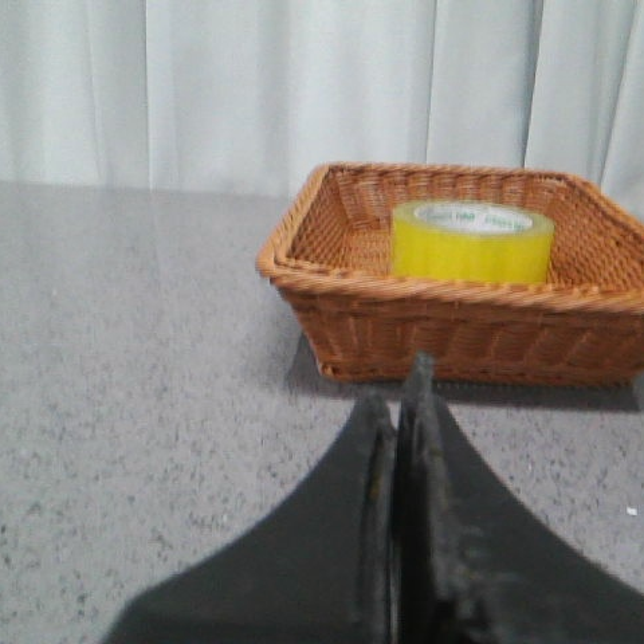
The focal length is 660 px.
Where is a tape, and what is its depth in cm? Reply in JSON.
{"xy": [446, 240], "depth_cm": 40.6}
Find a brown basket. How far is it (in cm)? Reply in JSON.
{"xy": [624, 294], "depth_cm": 31.3}
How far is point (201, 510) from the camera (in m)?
0.252
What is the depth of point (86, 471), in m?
0.271
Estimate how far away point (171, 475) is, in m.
0.271
